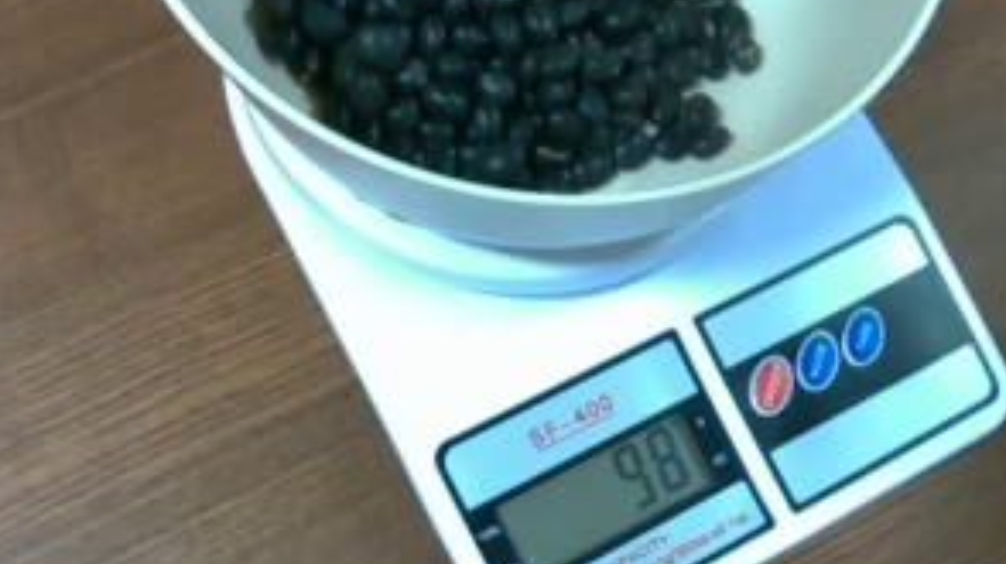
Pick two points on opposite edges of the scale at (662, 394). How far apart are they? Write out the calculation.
Actual size: about 15.0 cm
Edges: (370, 393), (871, 126)
Size in the image = sqrt((871 - 370)^2 + (393 - 126)^2) = 568 px
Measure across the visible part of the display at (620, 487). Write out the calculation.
Actual size: about 5.1 cm
Edges: (513, 547), (696, 446)
Size in the image = sqrt((696 - 513)^2 + (547 - 446)^2) = 209 px
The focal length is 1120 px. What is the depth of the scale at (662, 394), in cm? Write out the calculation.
Depth = focal length * actual size / size in the image = 1120 * 15.0 / 568 = 29.6 cm
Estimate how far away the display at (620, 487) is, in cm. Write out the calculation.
Depth = focal length * actual size / size in the image = 1120 * 5.1 / 209 = 27.3 cm
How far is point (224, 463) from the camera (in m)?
0.28
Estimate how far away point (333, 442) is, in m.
0.28
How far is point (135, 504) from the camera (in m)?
0.27
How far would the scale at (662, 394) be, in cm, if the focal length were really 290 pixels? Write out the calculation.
Depth = focal length * actual size / size in the image = 290 * 15.0 / 568 = 7.7 cm
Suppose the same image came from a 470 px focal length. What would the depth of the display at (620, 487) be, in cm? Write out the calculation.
Depth = focal length * actual size / size in the image = 470 * 5.1 / 209 = 11.5 cm
